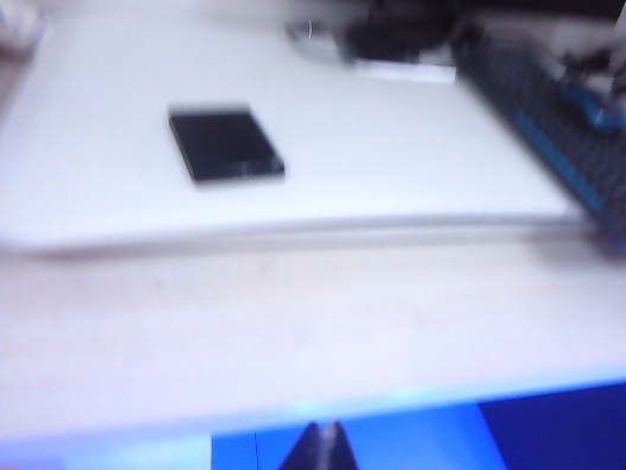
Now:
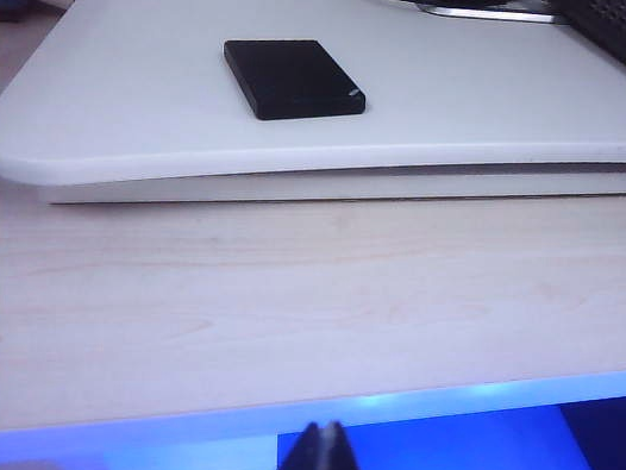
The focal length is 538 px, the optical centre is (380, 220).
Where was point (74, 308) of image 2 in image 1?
[50, 347]
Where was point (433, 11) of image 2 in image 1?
[355, 64]
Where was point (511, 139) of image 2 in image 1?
[400, 202]
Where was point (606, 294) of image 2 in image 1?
[464, 324]
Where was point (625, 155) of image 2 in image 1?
[489, 212]
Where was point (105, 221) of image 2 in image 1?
[70, 271]
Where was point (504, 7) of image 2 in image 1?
[416, 60]
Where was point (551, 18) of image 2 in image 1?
[456, 73]
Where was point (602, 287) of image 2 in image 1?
[463, 319]
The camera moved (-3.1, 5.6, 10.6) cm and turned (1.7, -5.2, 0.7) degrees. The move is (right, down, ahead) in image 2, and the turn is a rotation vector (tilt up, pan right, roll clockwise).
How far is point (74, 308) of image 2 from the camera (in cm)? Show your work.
In image 1: (50, 347)
Lens distortion: small
Corrected for the turn = (50, 347) rotated by (-1.7, 5.2, -0.7) degrees = (113, 361)
Disparity in y = 361 - 308 = 53 px
Pixels from centre = 361 - 220 = 141 px
Depth = (focal length * move down - pixels from centre * move ahead) / disparity = (538 * 5.6 - 141 * 10.6) / 53 = (3012.8 - 1494.6) / 53 = 1518.2 / 53 = 28.6 cm
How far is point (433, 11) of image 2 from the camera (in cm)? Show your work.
In image 1: (355, 64)
Lens distortion: small
Corrected for the turn = (355, 64) rotated by (-1.7, 5.2, -0.7) degrees = (402, 81)
Disparity in y = 81 - 11 = 70 px
Pixels from centre = 81 - 220 = -139 px
Depth = (focal length * move down - pixels from centre * move ahead) / disparity = (538 * 5.6 - (-139) * 10.6) / 70 = (3012.8 - (-1473.4)) / 70 = 4486.2 / 70 = 64.1 cm
